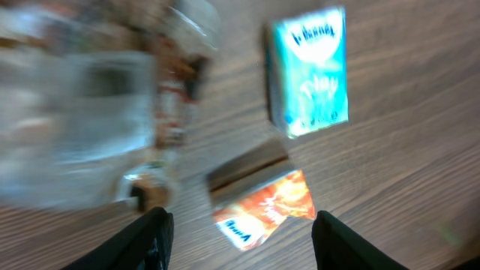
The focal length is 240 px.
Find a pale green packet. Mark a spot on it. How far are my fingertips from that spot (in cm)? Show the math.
Where the fingertips would meet: at (238, 221), depth: about 9.5 cm
Pale green packet: at (305, 37), depth: about 13.9 cm
Ahead = object depth - fingertip depth = 13.9 - 9.5 = 4.4 cm
Right of the fingertips: about 3.8 cm
Down from the fingertips: about -9.0 cm
Total distance = sqrt(ahead^2 + right^2 + down^2) = sqrt(4.4^2 + 3.8^2 + (-9.0)^2) = 10.7 cm
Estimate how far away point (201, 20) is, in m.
0.152
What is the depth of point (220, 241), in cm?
22.6
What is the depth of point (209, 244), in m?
0.225
